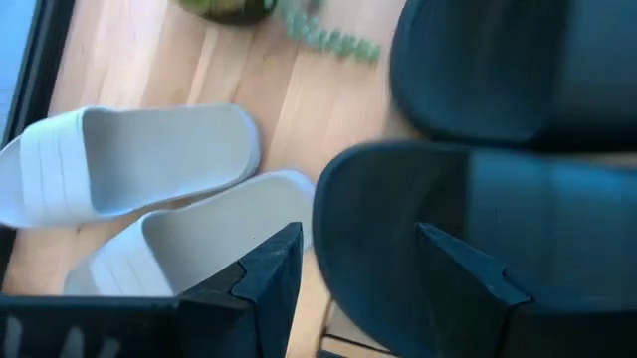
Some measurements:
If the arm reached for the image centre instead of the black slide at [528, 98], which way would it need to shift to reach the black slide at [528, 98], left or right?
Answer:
right
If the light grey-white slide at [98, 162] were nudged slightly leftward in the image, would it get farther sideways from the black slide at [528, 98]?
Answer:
yes
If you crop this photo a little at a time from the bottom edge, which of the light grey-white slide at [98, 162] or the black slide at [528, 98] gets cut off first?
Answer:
the light grey-white slide
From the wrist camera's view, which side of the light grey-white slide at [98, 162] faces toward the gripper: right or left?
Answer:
right
